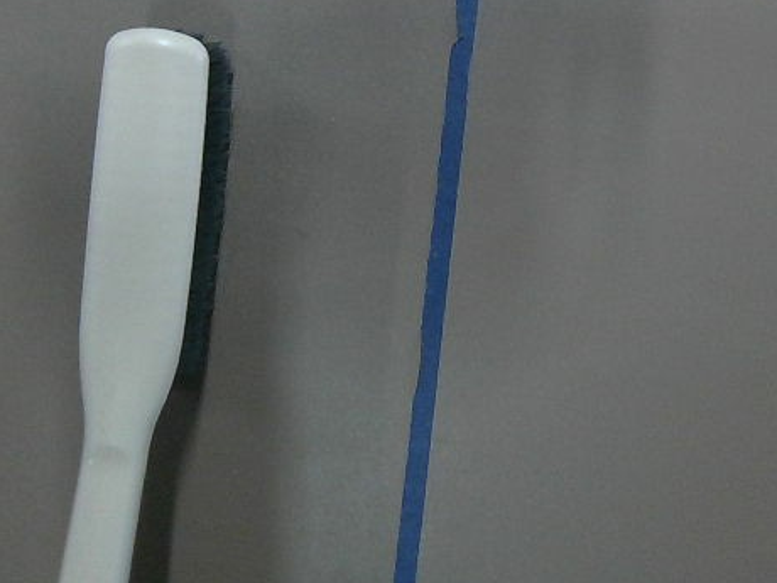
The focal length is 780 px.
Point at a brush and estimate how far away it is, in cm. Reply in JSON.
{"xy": [164, 105], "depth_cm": 31.3}
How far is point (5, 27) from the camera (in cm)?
34.5
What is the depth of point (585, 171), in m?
0.35
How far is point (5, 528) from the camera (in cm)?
34.6
